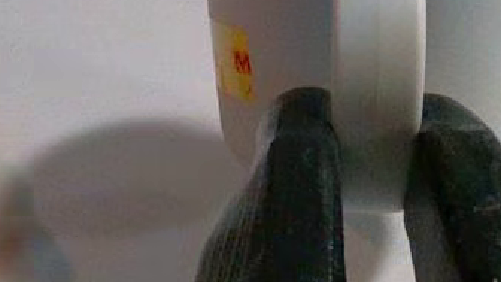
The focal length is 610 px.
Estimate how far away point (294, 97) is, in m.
0.10
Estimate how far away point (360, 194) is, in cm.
8.9
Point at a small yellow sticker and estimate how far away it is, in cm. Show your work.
Position in the image: (233, 57)
Edge pixels: (229, 25), (237, 97)
Apparent span = √((237 - 229)² + (97 - 25)²) = 72 px
Actual span ≈ 1.8 cm
Depth = focal length × actual span / apparent span = 610 × 1.8 / 72 = 15.2 cm
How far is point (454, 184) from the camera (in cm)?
7.1
